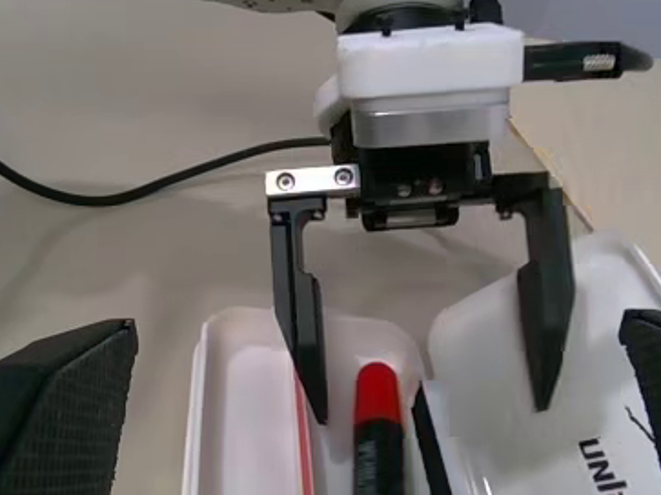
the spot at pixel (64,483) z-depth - 2.9in
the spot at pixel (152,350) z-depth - 10.9in
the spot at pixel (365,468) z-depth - 9.5in
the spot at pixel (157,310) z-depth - 11.5in
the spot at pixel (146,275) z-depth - 12.1in
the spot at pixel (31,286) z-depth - 11.3in
